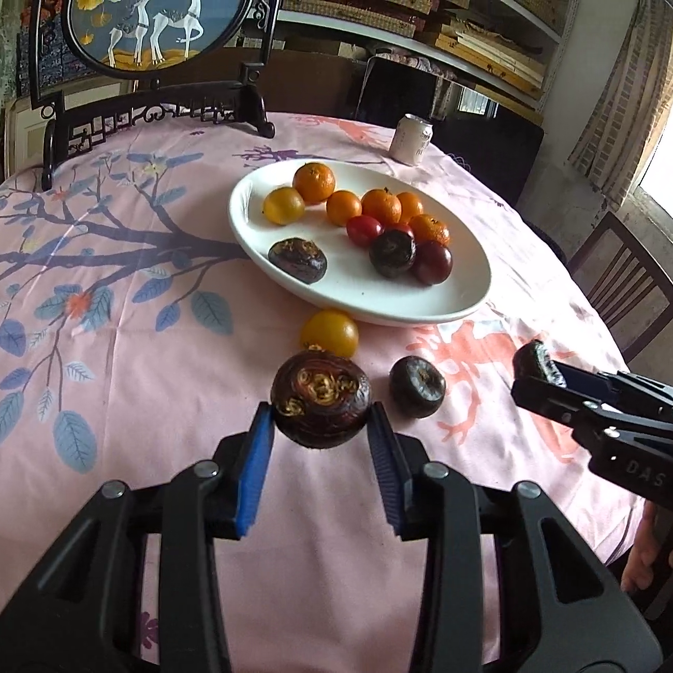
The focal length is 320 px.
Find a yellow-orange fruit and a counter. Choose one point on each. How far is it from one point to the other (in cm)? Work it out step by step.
Yellow-orange fruit: at (330, 332), depth ≈ 18.8 cm
Counter: at (113, 363), depth ≈ 17.3 cm
Difference across the image ≈ 14.0 cm
Depth difference = 18.8 - 17.3 = 1.5 cm
Total distance = sqrt(difference across the image^2 + depth difference^2) = sqrt(14.0^2 + 1.5^2) = 14.1 cm
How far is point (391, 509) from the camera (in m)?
0.074
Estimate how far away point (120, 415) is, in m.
0.154
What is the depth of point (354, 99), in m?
0.993
